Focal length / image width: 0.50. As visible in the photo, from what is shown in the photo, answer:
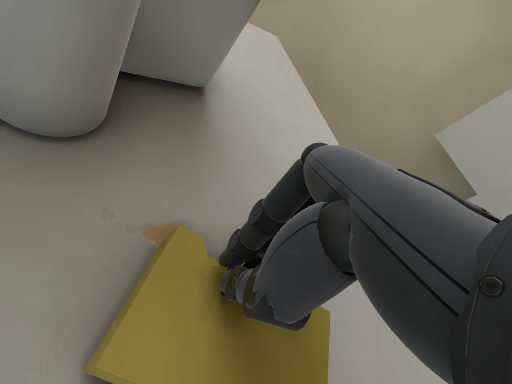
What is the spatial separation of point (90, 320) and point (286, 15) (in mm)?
919

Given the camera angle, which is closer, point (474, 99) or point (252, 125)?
point (252, 125)

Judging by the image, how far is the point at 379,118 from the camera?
0.635 m

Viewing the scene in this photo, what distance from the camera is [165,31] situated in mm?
218

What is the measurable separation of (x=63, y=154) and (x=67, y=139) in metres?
0.013

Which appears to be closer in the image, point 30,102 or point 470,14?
point 30,102

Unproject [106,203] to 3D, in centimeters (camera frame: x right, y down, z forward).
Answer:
(-10.0, 0.8, 17.9)

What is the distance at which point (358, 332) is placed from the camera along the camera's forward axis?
260mm

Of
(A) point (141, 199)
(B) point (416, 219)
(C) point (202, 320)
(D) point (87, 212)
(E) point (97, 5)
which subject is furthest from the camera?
(A) point (141, 199)

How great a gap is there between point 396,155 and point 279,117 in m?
0.374

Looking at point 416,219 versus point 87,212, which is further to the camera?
point 87,212

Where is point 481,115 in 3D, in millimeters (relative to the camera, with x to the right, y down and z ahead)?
(357, -121, 421)

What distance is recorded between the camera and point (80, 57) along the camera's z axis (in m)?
0.137

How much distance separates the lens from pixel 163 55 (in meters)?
0.237

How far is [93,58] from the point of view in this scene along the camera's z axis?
142 mm

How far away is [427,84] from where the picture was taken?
0.559 m

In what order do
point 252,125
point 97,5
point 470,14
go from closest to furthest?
point 97,5, point 252,125, point 470,14

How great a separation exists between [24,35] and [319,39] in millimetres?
759

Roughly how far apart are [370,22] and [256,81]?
43.7 centimetres

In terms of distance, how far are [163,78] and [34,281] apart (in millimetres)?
202

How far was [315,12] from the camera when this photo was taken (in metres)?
0.737

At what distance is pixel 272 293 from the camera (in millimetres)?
100

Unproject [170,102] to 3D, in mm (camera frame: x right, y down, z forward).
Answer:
(-84, -88, 262)
